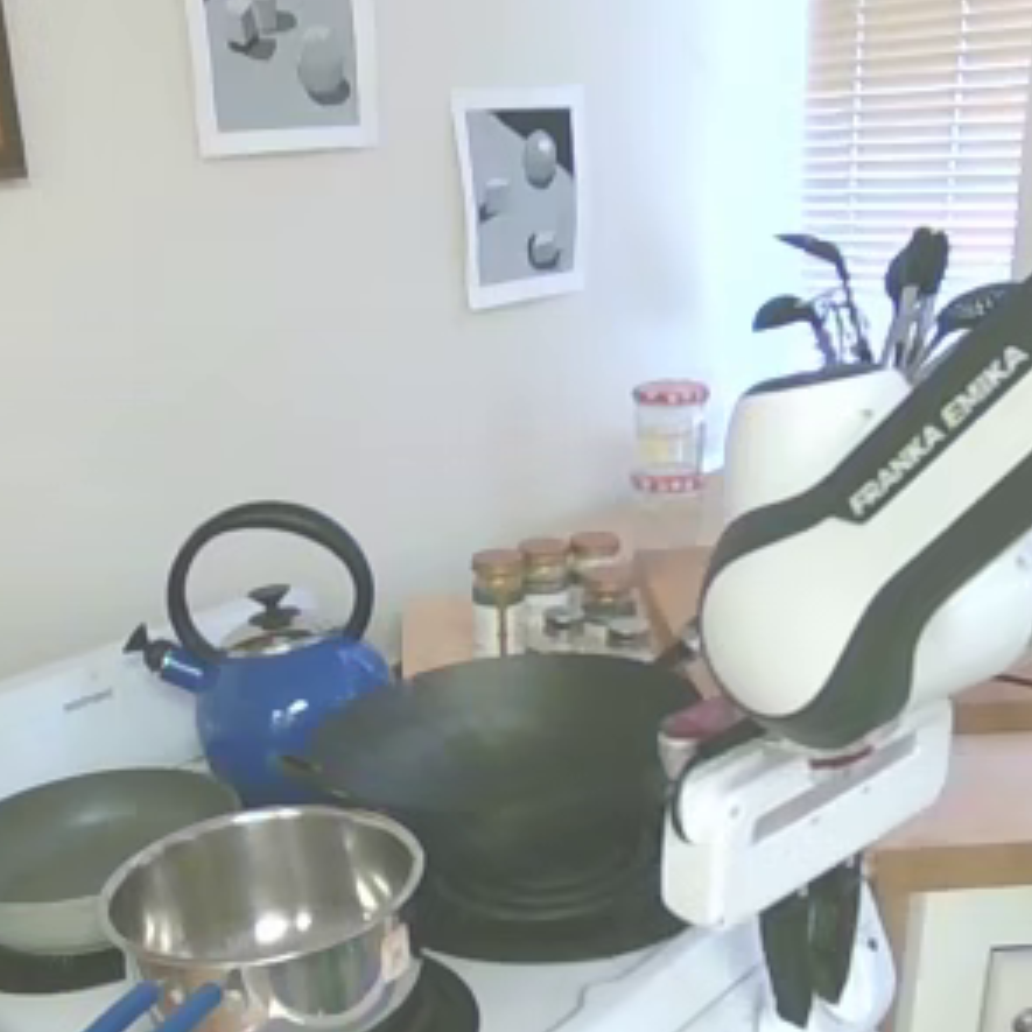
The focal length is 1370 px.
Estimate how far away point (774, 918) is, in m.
0.727
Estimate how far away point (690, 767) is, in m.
0.652
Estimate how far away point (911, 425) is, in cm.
46.9
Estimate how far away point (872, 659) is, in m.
0.504
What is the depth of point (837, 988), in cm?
75.4
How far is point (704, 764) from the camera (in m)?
0.648
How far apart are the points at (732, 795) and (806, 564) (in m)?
0.165
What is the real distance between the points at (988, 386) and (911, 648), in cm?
10.3
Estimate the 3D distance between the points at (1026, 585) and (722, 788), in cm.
16.6
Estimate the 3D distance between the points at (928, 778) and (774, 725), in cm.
24.7
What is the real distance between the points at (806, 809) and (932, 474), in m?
0.259
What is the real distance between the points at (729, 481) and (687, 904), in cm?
20.3
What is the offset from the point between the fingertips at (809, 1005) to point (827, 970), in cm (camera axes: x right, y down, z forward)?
0.7, -2.1, -0.9
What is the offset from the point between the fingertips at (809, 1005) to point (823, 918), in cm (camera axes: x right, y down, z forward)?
0.2, -5.1, -1.9
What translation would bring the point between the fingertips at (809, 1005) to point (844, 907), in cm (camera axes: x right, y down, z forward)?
1.2, -5.7, -2.1
